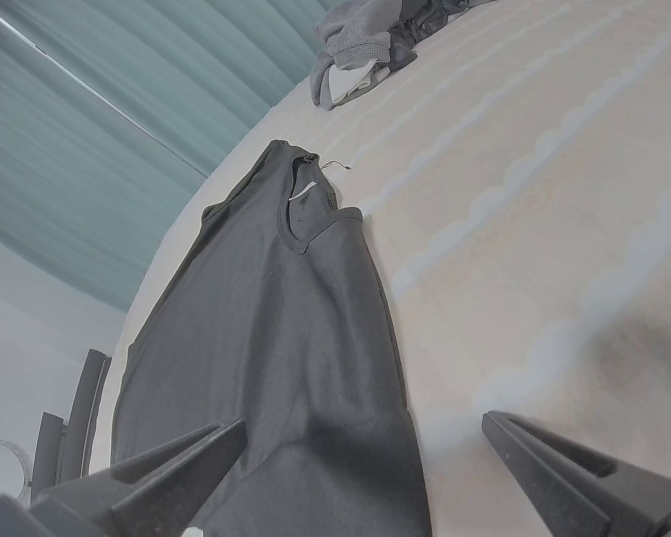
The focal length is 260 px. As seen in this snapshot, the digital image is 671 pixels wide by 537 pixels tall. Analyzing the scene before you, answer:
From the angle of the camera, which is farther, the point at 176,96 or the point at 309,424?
the point at 176,96

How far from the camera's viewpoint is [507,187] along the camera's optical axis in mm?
121

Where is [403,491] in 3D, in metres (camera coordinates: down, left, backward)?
(0.084, -0.025, -0.076)

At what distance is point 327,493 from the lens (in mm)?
90

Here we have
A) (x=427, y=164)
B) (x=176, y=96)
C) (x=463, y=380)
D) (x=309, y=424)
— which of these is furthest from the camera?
(x=176, y=96)

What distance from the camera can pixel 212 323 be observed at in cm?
26.5

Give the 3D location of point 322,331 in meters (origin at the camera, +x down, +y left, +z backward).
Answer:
(0.036, 0.008, -0.145)

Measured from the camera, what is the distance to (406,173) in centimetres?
18.5

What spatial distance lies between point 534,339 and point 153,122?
1897 millimetres

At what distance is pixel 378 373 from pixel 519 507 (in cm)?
7.7

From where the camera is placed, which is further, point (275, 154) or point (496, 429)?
point (275, 154)

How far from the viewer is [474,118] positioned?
0.166 meters

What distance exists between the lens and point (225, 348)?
0.716ft

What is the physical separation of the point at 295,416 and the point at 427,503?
78 mm

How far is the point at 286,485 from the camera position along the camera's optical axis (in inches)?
4.05

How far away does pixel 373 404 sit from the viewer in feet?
0.328

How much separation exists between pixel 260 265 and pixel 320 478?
0.615 ft

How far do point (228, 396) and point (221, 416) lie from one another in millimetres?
18

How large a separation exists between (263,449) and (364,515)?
0.075 meters

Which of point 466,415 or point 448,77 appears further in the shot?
point 448,77

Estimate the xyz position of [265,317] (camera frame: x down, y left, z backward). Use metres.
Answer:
(0.037, 0.054, -0.196)

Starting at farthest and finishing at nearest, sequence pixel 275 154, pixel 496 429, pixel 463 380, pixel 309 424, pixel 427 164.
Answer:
pixel 275 154, pixel 427 164, pixel 309 424, pixel 463 380, pixel 496 429

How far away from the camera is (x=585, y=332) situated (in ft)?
0.221
